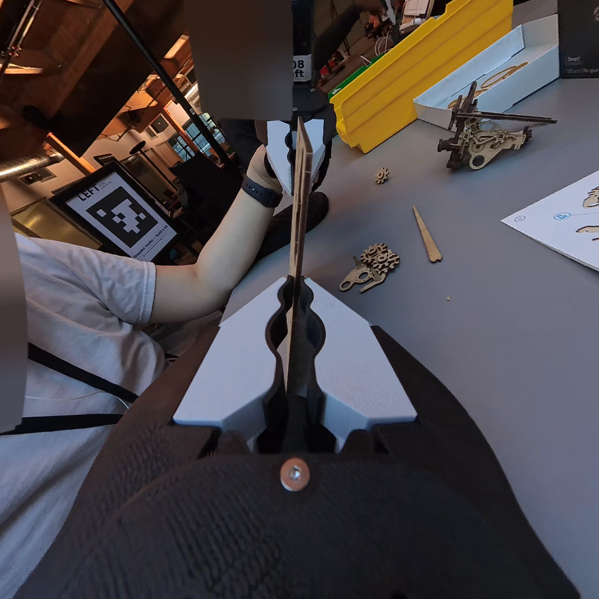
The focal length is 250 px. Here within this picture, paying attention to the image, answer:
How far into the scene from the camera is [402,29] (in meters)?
1.01

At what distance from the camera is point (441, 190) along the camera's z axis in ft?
0.92

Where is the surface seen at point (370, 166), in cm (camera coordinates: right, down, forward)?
(12.8, -24.0, 45.5)

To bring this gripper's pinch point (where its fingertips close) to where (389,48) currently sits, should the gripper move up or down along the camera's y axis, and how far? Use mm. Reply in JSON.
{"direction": "up", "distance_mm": 1257}

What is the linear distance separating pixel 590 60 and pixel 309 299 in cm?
39.8

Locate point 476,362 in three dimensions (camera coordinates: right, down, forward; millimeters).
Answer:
(104, 37, 148)

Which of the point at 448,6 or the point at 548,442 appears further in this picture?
the point at 448,6

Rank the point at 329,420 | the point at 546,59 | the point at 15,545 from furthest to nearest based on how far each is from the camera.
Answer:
the point at 546,59
the point at 15,545
the point at 329,420

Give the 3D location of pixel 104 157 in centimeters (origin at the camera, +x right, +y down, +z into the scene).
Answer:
(-71.6, -52.1, 92.3)

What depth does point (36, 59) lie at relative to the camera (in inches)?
139.50

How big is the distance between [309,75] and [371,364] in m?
0.35

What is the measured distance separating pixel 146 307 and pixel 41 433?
0.20 meters

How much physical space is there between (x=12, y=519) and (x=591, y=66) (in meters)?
0.67

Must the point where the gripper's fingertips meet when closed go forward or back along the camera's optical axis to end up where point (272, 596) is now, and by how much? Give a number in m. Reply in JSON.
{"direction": "back", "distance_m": 0.116}

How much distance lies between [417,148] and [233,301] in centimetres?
37.4

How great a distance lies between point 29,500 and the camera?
0.702 feet

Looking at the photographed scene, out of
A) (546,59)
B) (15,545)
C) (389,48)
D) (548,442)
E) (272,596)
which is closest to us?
(272,596)

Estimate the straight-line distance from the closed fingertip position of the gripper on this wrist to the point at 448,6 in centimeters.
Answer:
74.0

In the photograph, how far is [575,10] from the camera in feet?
0.80

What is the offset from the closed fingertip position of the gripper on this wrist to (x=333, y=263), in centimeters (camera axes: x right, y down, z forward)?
(4.4, -3.1, 15.6)

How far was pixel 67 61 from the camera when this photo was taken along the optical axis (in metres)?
3.77

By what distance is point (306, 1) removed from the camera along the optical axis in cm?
22.0

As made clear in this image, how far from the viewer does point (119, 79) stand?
412.9cm

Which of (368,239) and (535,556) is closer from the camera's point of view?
(535,556)

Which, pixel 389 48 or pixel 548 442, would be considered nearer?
pixel 548 442

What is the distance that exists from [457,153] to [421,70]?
0.27 meters

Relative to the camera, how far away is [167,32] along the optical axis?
154.06 inches
